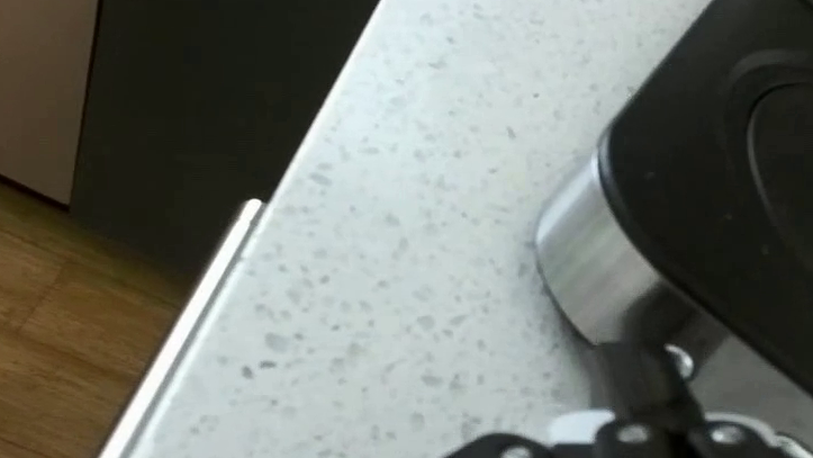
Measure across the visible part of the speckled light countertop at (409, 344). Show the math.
Actual span ≈ 7.2 cm
Opposite edges: (239, 242), (545, 426)
Span in pixels = sqrt((545 - 239)^2 + (426 - 242)^2) = 357 px
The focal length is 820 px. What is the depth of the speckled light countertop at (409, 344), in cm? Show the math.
Depth = focal length * actual span / span in pixels = 820 * 7.2 / 357 = 16.5 cm
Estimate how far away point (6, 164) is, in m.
1.046
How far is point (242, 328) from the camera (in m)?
0.151
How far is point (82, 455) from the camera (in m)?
1.001
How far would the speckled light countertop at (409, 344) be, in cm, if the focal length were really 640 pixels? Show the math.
Depth = focal length * actual span / span in pixels = 640 * 7.2 / 357 = 12.9 cm
